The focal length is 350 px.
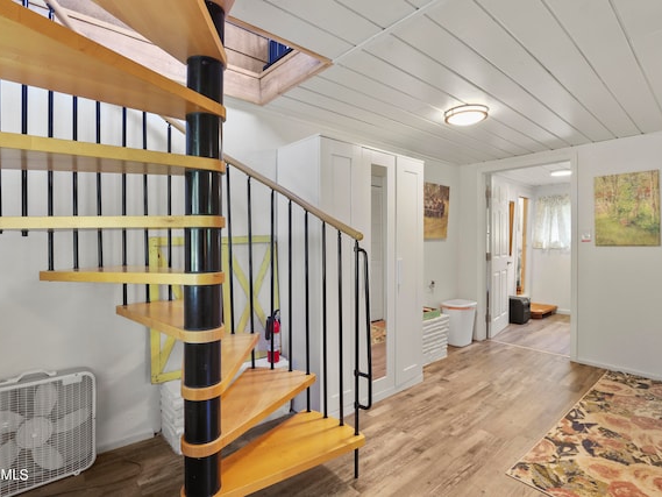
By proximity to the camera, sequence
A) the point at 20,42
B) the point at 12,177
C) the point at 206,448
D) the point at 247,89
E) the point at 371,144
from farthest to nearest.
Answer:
the point at 371,144 → the point at 247,89 → the point at 12,177 → the point at 206,448 → the point at 20,42

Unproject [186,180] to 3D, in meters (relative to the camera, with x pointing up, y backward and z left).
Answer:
(0.23, -1.16, 0.49)

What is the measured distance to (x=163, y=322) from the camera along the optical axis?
1.27m

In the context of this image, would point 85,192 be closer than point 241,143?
Yes

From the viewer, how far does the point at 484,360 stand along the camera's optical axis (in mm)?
3719

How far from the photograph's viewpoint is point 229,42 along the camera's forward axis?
2501 millimetres

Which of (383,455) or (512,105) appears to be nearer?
(383,455)

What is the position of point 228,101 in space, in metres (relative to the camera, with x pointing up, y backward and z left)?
(1.03, -2.42, 0.72)

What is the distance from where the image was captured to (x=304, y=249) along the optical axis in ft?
7.79

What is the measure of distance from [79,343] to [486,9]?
8.60ft

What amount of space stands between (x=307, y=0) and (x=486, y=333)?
428 cm

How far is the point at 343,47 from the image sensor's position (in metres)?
1.81

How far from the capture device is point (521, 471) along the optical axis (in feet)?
6.32

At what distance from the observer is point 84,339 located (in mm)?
1895

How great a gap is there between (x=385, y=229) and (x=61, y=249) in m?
2.13

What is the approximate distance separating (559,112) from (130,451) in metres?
3.74

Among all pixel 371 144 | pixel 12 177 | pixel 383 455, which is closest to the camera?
pixel 12 177

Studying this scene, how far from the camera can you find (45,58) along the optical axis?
0.77m

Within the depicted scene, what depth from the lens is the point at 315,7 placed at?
1.51 meters

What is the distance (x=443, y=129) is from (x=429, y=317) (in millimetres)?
1876

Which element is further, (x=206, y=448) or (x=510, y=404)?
(x=510, y=404)

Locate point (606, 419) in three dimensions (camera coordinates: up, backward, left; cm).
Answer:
(-120, -251, -193)

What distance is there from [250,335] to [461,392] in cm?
201
